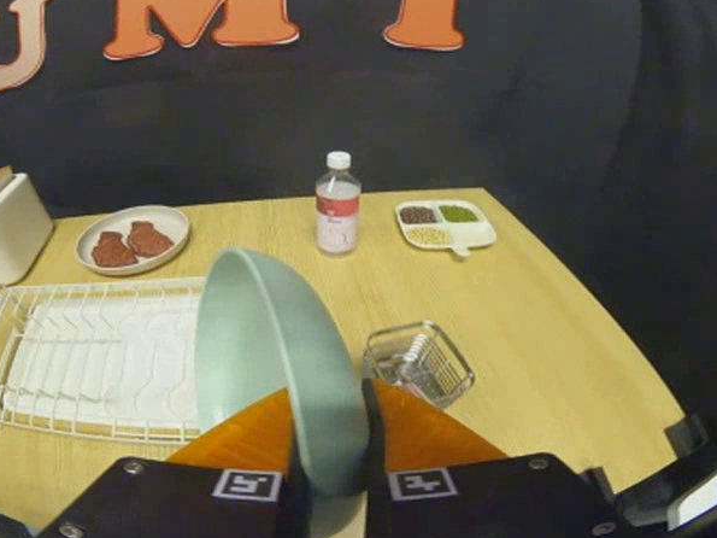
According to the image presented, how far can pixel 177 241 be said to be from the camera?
0.580 meters

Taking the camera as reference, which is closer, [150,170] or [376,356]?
[376,356]

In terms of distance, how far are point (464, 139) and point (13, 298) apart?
0.866 meters

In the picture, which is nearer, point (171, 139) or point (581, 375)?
point (581, 375)

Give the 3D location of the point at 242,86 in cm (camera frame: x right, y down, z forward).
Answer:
(-19.4, -35.9, 58.9)

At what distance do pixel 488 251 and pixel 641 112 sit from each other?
56.1 cm

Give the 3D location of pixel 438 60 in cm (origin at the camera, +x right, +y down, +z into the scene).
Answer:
(15.2, -42.5, 61.0)

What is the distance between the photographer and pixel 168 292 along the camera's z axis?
49.6cm

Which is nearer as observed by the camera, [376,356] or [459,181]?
[376,356]

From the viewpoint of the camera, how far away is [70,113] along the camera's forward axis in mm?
540

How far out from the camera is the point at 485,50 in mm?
600

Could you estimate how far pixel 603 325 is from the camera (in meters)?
0.496

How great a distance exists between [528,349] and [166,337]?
449 mm

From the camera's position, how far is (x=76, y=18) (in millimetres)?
408

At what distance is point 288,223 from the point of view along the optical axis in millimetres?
662

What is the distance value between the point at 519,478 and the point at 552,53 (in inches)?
33.16

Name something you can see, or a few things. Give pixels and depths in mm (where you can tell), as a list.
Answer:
- water bottle [339, 203]
- pale green plate [274, 355]
- wooden table [544, 329]: 491 mm
- small wire basket [419, 361]
- white wire dish rack [72, 361]

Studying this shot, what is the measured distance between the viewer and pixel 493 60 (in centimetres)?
61.7
